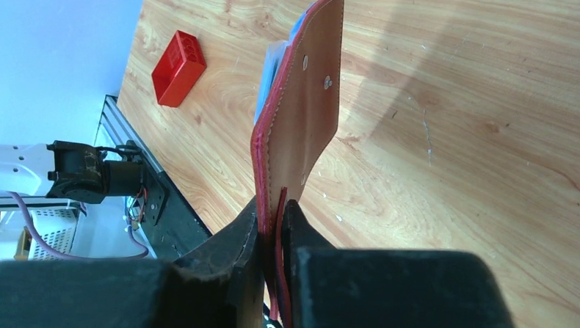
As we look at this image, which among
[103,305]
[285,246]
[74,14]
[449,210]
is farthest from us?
[74,14]

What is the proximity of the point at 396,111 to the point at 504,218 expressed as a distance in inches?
4.27

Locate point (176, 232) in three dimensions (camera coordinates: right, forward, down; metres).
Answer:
(-0.175, 0.485, 0.106)

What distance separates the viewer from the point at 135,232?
581 millimetres

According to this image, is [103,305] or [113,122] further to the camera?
[113,122]

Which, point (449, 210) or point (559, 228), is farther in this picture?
point (449, 210)

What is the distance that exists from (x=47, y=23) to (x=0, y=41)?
0.280 ft

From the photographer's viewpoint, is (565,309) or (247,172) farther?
(247,172)

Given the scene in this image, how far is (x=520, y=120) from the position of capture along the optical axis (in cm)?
20.1

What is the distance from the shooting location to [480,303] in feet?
0.100

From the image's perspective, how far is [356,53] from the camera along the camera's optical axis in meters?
0.287

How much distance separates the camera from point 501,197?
8.07 inches

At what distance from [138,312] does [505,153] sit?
234 mm

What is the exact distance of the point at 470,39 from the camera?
0.223 metres

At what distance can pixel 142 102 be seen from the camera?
610 millimetres

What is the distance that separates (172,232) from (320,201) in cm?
29.4

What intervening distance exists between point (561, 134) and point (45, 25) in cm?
81.3

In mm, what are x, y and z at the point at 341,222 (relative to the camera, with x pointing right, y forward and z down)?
(46, 287, 54)

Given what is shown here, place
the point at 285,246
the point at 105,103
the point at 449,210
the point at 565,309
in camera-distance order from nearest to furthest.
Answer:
the point at 285,246, the point at 565,309, the point at 449,210, the point at 105,103

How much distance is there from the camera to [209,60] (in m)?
0.454

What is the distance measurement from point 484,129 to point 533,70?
0.045 meters

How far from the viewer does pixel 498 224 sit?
0.205 metres

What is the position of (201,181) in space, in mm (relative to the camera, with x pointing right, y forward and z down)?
(-126, 449, 25)
